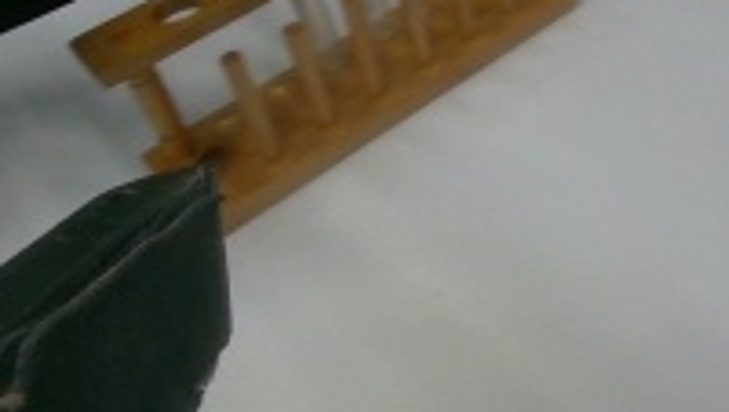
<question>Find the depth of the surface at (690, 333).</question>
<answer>11.1 inches, roughly.</answer>
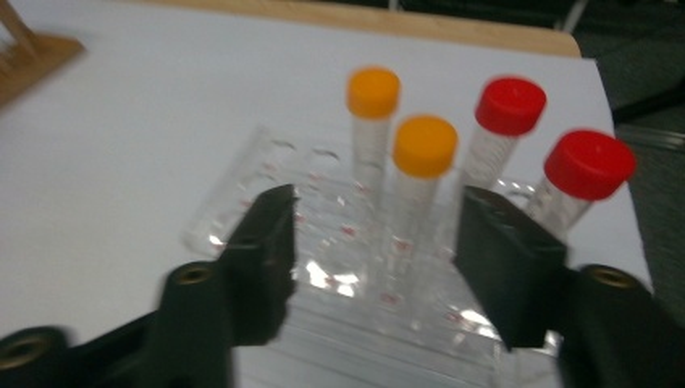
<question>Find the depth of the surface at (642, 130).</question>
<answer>45.6 inches, roughly.</answer>
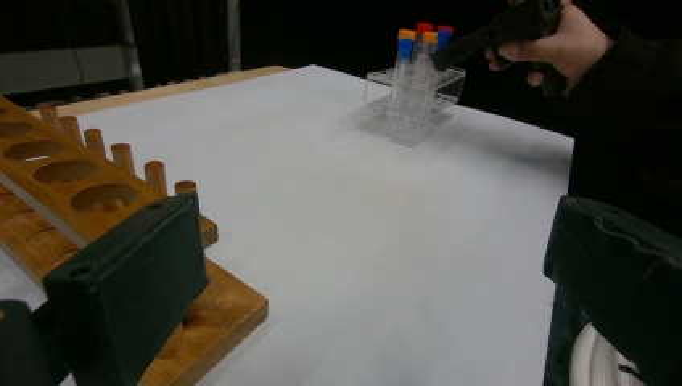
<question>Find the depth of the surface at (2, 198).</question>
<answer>9.3 inches, roughly.</answer>
